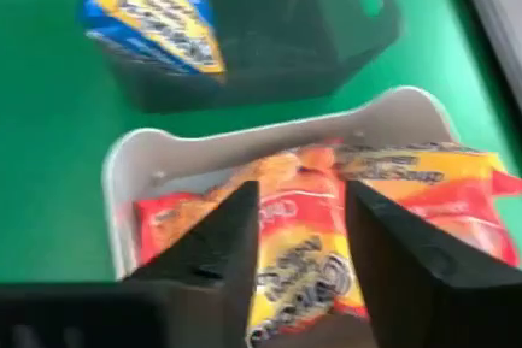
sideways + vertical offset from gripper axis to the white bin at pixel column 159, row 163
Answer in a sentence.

The in-plane displacement from the gripper axis to the white bin at pixel column 159, row 163 amounts to 0.078 metres left and 0.041 metres down.

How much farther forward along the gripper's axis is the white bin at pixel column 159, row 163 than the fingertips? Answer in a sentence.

The fingertips would draw level with the white bin at pixel column 159, row 163 after a forward move of 0.116 metres.

